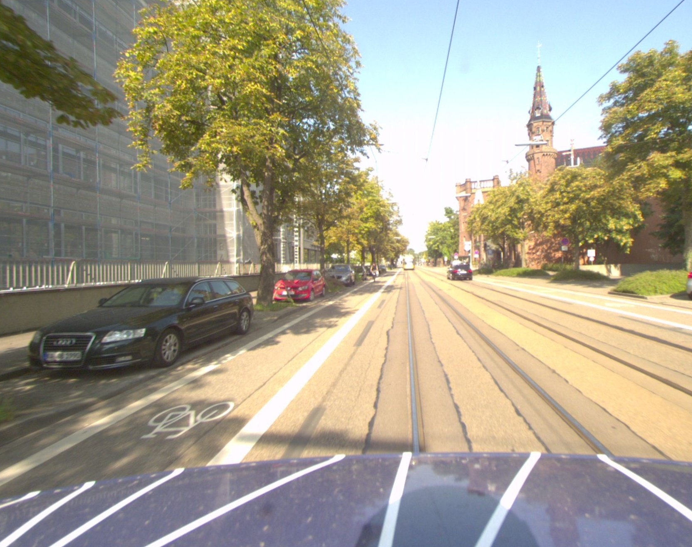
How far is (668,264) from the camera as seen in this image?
37.0 metres

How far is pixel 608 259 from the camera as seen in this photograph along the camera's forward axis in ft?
136

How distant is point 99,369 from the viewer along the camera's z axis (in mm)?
6042

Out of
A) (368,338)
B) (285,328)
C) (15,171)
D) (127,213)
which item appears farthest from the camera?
(127,213)

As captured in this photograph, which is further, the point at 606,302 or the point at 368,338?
the point at 606,302

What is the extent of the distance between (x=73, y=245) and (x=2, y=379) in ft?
54.2

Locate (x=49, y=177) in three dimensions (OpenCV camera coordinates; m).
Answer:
(-13.25, -4.41, 19.87)

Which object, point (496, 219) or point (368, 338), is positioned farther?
point (496, 219)

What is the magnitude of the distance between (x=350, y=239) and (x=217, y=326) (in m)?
26.4

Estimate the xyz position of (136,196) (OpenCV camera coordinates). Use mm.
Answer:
(-12307, -4687, 25369)

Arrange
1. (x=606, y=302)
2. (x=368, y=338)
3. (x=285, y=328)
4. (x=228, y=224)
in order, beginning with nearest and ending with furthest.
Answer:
(x=368, y=338) < (x=285, y=328) < (x=606, y=302) < (x=228, y=224)

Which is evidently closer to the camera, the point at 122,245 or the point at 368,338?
the point at 368,338

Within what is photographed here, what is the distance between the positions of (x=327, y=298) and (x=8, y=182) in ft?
49.6

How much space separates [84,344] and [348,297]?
14.2 metres

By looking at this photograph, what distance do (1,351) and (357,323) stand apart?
24.3 feet

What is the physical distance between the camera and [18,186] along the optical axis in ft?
66.6

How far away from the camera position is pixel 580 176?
24050 mm

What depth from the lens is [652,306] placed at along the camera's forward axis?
37.6 ft

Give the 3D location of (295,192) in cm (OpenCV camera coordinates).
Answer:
(-176, -306, 1484)

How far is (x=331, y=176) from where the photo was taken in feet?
69.9

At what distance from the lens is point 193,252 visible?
33341mm

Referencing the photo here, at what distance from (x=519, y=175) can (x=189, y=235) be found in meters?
32.4

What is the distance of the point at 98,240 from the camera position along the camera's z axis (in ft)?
74.0
